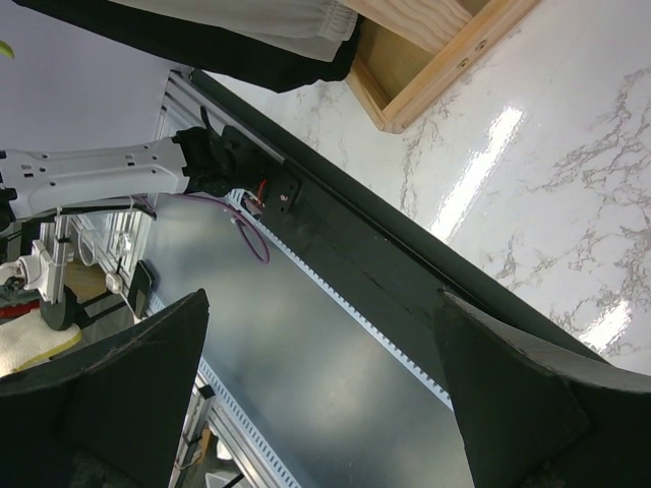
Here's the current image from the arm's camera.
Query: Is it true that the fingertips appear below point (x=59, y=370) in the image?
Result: No
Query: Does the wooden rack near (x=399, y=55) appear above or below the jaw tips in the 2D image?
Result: Above
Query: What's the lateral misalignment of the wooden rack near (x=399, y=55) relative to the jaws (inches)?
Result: Right by 3.7 in
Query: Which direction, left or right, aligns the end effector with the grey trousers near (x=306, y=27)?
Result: Left
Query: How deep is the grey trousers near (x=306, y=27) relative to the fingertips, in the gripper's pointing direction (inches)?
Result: Around 12.4 in
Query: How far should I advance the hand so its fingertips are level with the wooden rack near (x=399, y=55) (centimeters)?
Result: Around 39.5 cm
